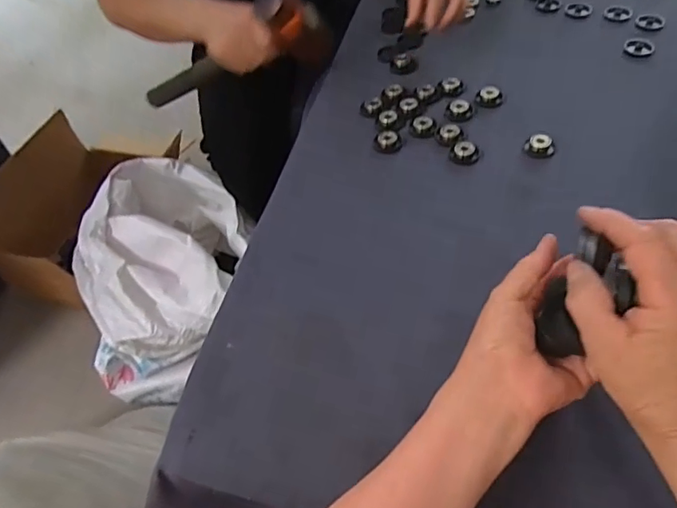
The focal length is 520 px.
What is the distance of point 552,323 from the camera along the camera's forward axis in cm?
34.8

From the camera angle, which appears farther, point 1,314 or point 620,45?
point 1,314

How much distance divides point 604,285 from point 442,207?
0.275 meters

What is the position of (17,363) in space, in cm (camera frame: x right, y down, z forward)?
(-70.9, 24.3, 117.5)

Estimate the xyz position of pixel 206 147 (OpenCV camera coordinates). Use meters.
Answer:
(-0.212, -0.171, 0.853)

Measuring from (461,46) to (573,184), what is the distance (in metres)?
0.298

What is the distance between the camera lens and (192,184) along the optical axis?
1.051 metres

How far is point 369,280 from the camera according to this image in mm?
522

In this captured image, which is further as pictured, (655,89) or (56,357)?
(56,357)

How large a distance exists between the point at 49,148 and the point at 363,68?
3.059 ft

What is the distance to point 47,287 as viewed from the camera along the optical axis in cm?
121.2

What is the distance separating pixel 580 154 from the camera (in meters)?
0.556

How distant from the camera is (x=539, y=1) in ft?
2.586

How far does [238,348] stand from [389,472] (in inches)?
7.47

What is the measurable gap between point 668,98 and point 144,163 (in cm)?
87.5

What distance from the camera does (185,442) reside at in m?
0.403

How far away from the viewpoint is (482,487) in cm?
31.4

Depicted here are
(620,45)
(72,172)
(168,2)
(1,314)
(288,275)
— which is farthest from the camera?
(72,172)

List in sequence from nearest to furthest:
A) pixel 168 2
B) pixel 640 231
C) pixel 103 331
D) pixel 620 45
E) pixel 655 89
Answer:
1. pixel 640 231
2. pixel 655 89
3. pixel 620 45
4. pixel 168 2
5. pixel 103 331

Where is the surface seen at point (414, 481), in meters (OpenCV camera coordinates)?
(0.045, 0.134, 0.304)

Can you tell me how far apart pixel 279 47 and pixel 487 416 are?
1.788 feet

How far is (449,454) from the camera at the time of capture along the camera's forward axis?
310mm

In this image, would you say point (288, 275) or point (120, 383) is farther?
point (120, 383)
